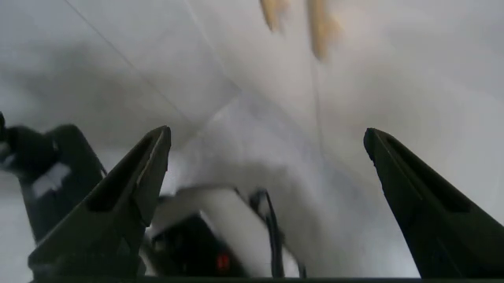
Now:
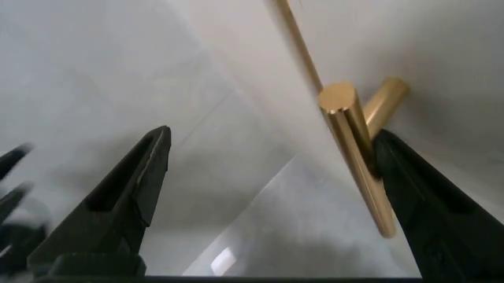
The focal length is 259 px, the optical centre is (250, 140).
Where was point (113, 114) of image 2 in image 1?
[66, 17]
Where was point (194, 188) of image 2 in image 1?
[146, 110]
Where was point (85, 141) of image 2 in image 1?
[34, 41]
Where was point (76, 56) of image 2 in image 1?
out of view
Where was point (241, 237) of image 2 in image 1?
[188, 161]
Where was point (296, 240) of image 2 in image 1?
[237, 162]
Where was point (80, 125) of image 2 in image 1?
[29, 22]
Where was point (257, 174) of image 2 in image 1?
[206, 105]
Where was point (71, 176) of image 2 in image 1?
[17, 78]
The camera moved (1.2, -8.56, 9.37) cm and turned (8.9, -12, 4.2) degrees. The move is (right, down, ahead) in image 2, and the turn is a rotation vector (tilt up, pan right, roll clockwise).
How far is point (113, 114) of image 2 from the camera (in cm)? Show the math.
In image 1: (66, 17)
Lens distortion: small
Without the rotation = (66, 17) rotated by (-8.9, 12, -4.2) degrees = (139, 83)
Disparity in y = 83 - 114 = -31 px
Pixels from centre = 83 - 140 = -57 px
Depth = (focal length * move down - pixels from centre * move ahead) / disparity = (259 * (-8.56) - (-57) * 9.37) / (-31) = (-2217.04 - (-534.09)) / (-31) = -1682.95 / (-31) = 54.3 cm
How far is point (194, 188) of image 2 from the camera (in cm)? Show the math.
In image 1: (146, 110)
Lens distortion: small
Without the rotation = (146, 110) rotated by (-8.9, 12, -4.2) degrees = (205, 156)
Disparity in y = 156 - 188 = -32 px
Pixels from centre = 156 - 140 = 16 px
Depth = (focal length * move down - pixels from centre * move ahead) / disparity = (259 * (-8.56) - 16 * 9.37) / (-32) = (-2217.04 - 149.92) / (-32) = -2366.96 / (-32) = 74.0 cm
